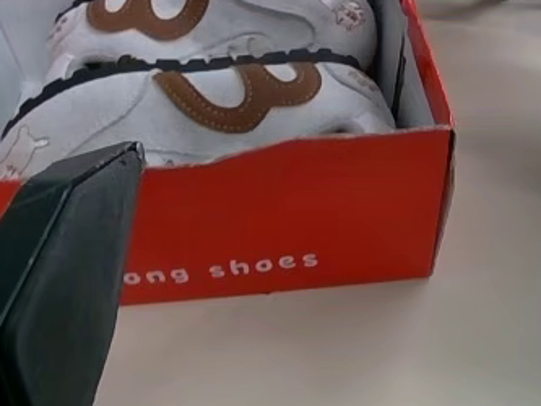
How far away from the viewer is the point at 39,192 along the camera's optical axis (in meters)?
0.079

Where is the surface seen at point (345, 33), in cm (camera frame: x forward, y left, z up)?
(27.4, -3.2, 7.4)

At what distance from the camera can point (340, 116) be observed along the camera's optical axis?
230 millimetres

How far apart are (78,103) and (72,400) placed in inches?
7.42

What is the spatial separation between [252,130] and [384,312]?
86 millimetres

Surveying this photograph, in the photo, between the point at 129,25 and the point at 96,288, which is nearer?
the point at 96,288

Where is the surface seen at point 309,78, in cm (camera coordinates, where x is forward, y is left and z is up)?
(23.7, -1.4, 4.6)

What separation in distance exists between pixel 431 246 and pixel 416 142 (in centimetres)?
5.8

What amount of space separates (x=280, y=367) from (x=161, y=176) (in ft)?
0.279

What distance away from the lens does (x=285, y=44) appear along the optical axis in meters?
0.275

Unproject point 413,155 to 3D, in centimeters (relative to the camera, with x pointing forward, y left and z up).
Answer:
(20.0, -4.5, 1.5)

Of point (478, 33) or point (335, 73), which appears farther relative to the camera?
point (478, 33)

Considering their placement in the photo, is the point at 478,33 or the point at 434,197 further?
the point at 478,33

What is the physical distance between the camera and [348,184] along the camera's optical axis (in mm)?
211

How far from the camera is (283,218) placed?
22.3 cm

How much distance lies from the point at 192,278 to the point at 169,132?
5.6 cm

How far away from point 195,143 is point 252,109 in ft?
0.079

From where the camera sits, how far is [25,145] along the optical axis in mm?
251

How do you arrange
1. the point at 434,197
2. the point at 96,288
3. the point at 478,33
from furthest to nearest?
1. the point at 478,33
2. the point at 434,197
3. the point at 96,288

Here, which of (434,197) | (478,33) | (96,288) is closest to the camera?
(96,288)

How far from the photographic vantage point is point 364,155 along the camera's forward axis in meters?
0.200

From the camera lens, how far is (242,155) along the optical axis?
0.198m

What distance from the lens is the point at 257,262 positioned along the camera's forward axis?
0.797ft
